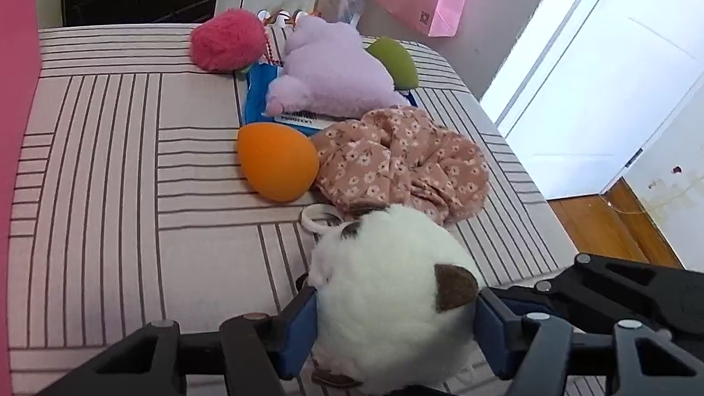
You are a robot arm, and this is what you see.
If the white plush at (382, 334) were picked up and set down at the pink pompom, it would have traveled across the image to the left.
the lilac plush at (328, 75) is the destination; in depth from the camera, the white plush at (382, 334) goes farther
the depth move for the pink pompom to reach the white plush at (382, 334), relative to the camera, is closer
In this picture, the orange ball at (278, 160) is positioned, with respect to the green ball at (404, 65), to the left.
